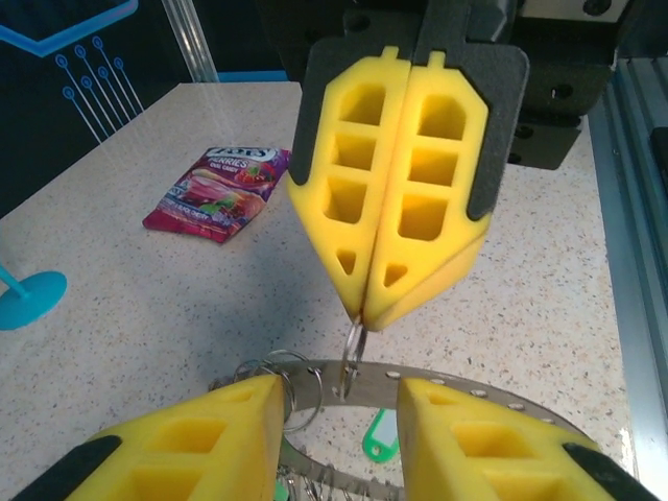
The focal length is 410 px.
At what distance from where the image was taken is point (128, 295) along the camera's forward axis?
1.290ft

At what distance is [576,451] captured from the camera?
2.42 inches

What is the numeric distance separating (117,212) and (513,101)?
1.694ft

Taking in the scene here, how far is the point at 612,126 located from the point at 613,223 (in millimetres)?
176

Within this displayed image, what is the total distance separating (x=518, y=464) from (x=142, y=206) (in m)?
0.53

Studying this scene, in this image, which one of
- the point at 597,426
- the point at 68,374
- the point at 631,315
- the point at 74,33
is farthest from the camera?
the point at 74,33

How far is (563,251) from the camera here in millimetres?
346

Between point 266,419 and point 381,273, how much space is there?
0.04 metres

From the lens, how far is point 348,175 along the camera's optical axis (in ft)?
0.32

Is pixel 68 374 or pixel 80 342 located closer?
pixel 68 374

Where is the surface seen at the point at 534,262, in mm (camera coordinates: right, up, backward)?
(170, -11, -342)

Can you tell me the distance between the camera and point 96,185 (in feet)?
1.84

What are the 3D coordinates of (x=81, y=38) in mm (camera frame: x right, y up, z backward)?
(-381, 321, -608)

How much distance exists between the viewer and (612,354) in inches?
10.82

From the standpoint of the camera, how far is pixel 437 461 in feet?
0.19

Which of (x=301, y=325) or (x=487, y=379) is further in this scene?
(x=301, y=325)

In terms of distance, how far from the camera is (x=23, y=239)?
493 mm

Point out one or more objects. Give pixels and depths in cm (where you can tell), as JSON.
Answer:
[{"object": "keyring", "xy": [317, 395]}, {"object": "snack packet", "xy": [214, 191], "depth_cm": 45.2}, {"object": "small thin split ring", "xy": [355, 344]}, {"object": "green key", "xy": [381, 433], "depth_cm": 26.3}]
